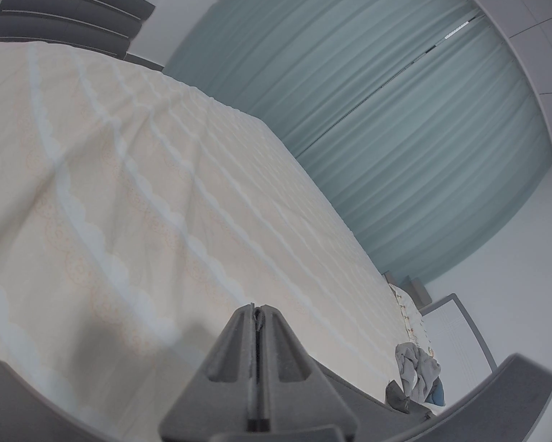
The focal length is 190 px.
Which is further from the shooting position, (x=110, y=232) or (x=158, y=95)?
(x=158, y=95)

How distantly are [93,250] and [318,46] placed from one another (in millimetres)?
1722

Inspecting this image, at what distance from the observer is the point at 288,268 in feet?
0.94

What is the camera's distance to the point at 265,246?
10.61 inches

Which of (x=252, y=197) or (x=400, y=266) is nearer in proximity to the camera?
(x=252, y=197)

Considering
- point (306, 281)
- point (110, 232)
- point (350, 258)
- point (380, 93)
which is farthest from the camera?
point (380, 93)

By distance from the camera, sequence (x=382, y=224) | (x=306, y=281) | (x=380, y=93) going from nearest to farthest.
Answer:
(x=306, y=281)
(x=380, y=93)
(x=382, y=224)

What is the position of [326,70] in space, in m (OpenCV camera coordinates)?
(0.403, -1.110, 1.132)

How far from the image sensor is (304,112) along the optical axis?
128.4 centimetres

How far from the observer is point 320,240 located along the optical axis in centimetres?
49.9

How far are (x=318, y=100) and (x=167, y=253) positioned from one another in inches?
58.36

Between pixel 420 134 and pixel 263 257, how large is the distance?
61.54 inches

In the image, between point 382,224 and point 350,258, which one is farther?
point 382,224

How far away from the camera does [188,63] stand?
1.33 m

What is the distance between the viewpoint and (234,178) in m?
0.32

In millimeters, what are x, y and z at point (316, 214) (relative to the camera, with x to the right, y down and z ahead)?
(143, -23, 652)

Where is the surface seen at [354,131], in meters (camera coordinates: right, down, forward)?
(0.588, -0.649, 1.247)

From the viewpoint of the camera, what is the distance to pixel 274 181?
48.4 cm

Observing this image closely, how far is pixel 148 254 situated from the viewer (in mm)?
126

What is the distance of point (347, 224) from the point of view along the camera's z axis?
1.50 metres

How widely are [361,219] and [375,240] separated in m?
0.23

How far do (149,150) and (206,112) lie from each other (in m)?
0.30

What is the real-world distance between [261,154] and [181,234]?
0.45 metres
